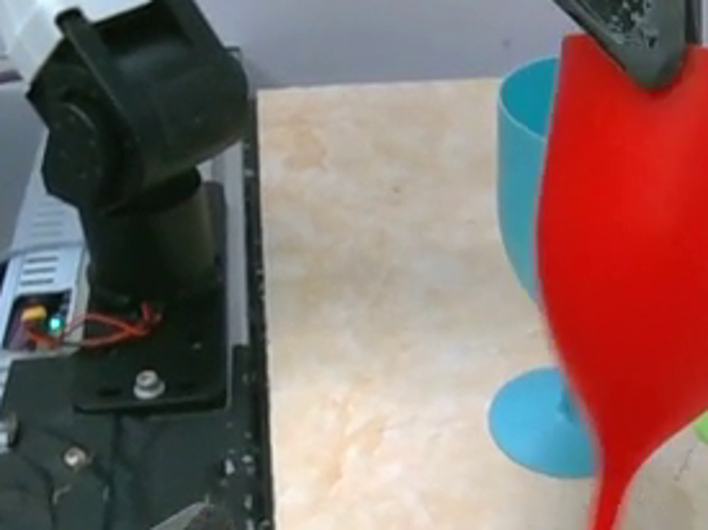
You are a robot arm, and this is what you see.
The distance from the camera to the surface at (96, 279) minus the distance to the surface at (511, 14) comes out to -10.9in.
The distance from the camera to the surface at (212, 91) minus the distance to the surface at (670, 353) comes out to 9.2in.
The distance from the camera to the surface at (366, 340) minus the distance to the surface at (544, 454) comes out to 3.0in.
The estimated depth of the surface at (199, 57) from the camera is 18.8in.
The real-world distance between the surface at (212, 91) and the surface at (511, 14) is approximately 15.9in.
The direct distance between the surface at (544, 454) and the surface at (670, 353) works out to 8.4in.
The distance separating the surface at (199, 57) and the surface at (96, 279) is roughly 5.2in.
